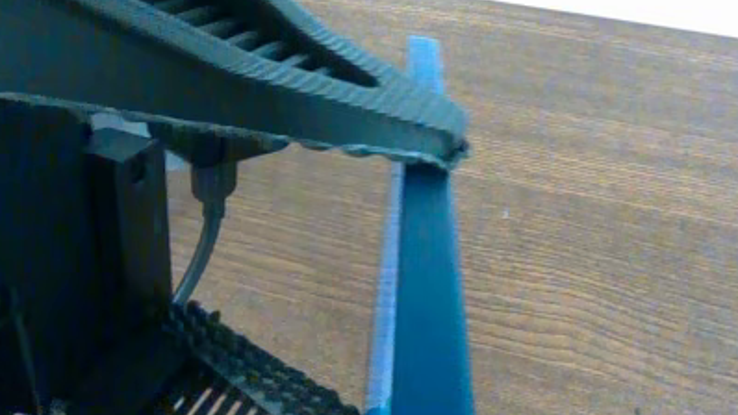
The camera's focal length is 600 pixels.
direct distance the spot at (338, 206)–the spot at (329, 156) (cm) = 3.8
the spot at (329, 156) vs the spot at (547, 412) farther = spot at (329, 156)
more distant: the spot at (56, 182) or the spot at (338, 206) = spot at (338, 206)
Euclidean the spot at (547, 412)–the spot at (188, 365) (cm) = 22.5
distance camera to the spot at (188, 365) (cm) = 15.3
